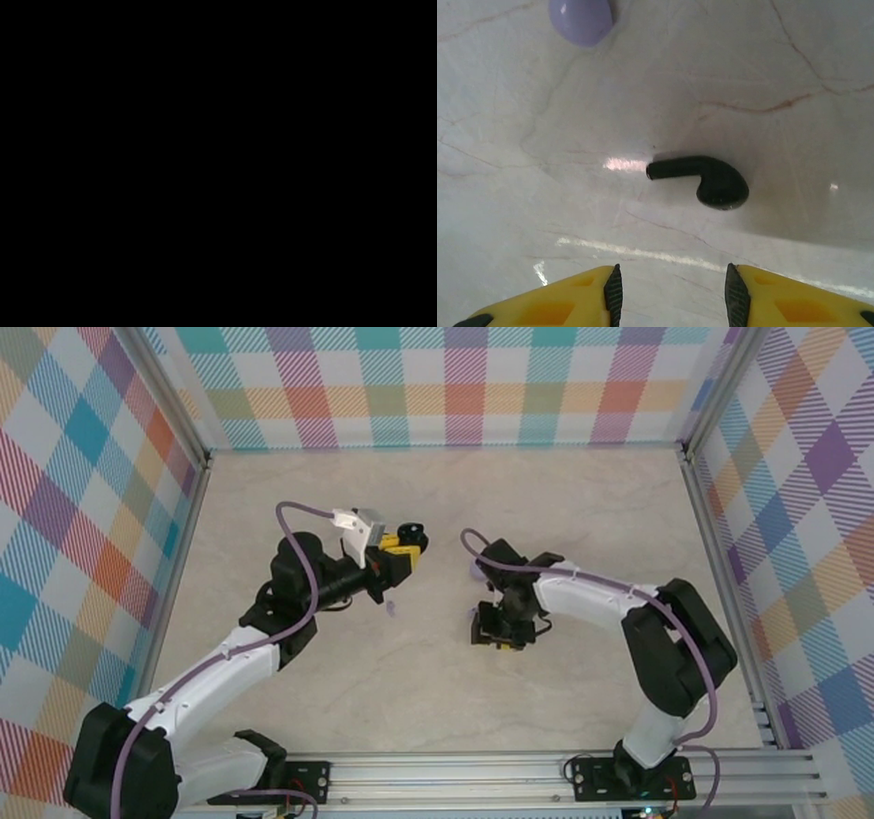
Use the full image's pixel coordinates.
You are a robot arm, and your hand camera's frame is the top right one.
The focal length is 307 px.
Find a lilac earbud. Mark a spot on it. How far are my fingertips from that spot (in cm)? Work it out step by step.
Where the fingertips would meet: at (673, 280), depth ≈ 9.3 cm
Lilac earbud: at (580, 10), depth ≈ 7.5 cm
Ahead = object depth - fingertip depth = 7.5 - 9.3 = -1.8 cm
Right of the fingertips ≈ -2.3 cm
Down from the fingertips ≈ -7.4 cm
Distance = sqrt(ahead^2 + right^2 + down^2) = sqrt((-1.8)^2 + (-2.3)^2 + (-7.4)^2) = 8.0 cm
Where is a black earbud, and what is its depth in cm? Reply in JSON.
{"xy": [703, 181], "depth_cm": 10.0}
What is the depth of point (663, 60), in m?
0.09
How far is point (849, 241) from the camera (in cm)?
9.5
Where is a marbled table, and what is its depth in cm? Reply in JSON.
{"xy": [827, 71], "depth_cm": 7.6}
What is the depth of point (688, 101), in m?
0.09
